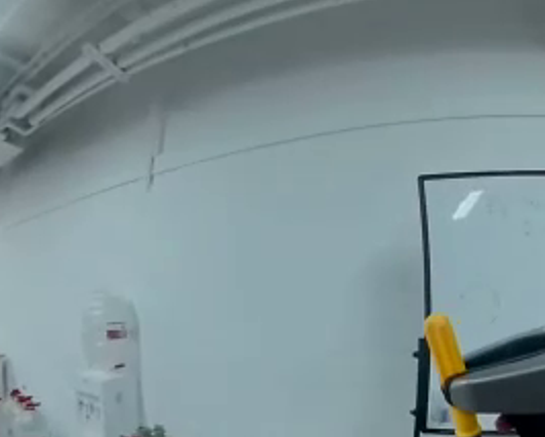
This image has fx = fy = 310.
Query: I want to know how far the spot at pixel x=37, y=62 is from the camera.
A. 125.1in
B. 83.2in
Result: B. 83.2in
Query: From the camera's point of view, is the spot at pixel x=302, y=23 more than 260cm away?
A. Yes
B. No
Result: B. No
